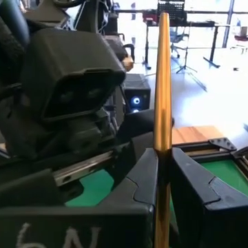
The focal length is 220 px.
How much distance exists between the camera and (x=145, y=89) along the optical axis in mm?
2134

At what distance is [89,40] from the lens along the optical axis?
0.462 ft

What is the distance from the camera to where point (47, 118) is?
142 millimetres

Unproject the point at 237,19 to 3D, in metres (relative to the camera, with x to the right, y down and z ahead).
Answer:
(2.243, -2.057, 4.207)

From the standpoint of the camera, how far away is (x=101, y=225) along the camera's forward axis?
0.035 metres

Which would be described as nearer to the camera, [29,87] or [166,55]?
[166,55]

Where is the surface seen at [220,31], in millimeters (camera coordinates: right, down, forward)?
(2019, -1920, 4502)

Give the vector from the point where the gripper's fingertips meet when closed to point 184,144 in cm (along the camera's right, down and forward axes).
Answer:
(15.8, 4.1, 53.8)

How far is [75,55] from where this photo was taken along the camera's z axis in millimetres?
130

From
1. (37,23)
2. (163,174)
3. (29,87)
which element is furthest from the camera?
(37,23)

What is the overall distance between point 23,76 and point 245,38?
5069mm

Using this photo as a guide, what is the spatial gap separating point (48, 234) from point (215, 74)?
4.607 metres

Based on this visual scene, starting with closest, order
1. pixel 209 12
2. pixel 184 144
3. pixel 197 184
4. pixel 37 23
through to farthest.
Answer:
pixel 197 184, pixel 37 23, pixel 184 144, pixel 209 12

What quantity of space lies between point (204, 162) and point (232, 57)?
4.654 metres

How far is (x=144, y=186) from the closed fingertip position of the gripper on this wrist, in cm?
4.2

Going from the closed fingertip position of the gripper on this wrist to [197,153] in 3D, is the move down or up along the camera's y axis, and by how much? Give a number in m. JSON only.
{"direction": "down", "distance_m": 0.065}

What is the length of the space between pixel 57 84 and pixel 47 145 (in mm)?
46

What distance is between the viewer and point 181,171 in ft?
0.263

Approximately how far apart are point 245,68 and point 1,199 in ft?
16.363

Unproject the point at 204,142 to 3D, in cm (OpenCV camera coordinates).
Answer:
(23.9, 5.4, 65.1)

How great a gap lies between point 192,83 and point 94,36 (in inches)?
152.03

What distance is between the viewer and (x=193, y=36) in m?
4.488

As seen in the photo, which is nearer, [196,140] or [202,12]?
[196,140]

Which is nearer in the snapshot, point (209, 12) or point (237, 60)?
point (209, 12)

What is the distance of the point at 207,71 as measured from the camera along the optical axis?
14.319 feet

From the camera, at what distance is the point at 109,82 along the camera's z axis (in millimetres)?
145

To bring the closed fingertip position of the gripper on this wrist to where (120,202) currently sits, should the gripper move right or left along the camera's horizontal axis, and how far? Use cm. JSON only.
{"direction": "left", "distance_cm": 2.2}
